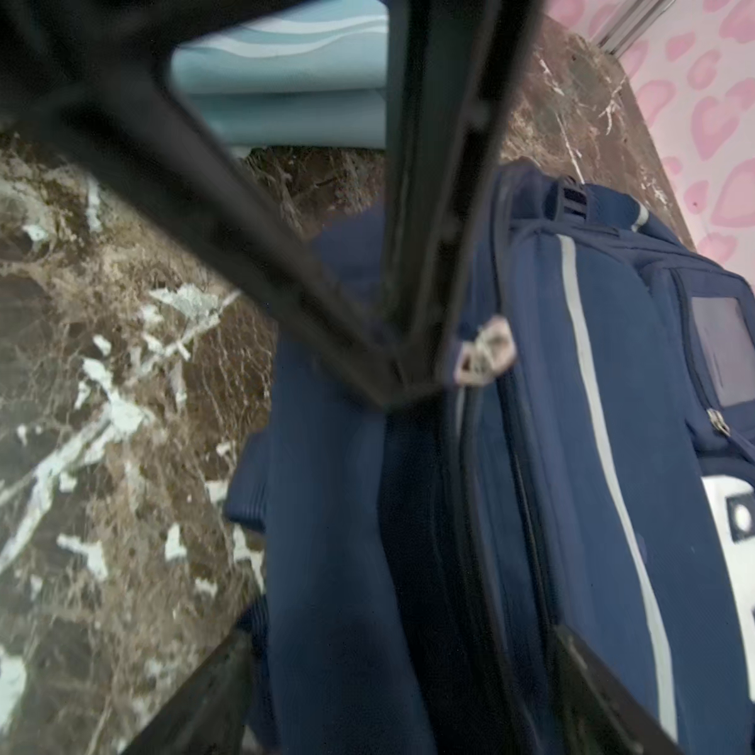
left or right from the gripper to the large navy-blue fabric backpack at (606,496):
right
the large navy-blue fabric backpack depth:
153 mm
